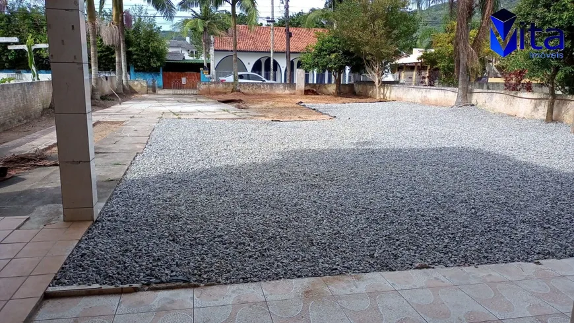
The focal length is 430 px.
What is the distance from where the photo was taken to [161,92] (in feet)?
91.0

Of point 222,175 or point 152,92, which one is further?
point 152,92

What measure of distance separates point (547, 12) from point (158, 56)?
1137 inches

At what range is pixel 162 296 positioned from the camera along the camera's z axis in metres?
2.80

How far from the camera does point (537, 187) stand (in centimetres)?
551

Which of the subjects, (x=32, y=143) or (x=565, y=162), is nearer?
(x=565, y=162)

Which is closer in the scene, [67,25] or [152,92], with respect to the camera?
[67,25]

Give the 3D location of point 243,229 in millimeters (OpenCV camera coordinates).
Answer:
(-406, 629, 3939)

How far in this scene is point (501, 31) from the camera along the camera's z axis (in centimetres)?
1421

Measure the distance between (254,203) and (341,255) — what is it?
4.99ft

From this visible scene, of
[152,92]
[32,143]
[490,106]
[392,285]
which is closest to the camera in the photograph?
[392,285]

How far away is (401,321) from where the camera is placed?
2594 millimetres

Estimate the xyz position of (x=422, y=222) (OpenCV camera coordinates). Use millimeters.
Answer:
(1334, 604, 4191)

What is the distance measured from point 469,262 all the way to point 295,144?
212 inches

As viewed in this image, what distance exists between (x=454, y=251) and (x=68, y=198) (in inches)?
137

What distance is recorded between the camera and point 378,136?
9.72 meters

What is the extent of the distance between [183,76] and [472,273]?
1369 inches

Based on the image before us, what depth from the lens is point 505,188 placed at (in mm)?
5418

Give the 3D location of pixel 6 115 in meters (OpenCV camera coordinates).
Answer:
(-6.91, -1.12, 10.51)

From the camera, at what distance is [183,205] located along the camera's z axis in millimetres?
4598

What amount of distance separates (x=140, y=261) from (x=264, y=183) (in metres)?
2.51

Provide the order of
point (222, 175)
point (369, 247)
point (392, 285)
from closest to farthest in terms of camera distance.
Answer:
point (392, 285) < point (369, 247) < point (222, 175)

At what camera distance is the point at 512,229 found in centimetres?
407
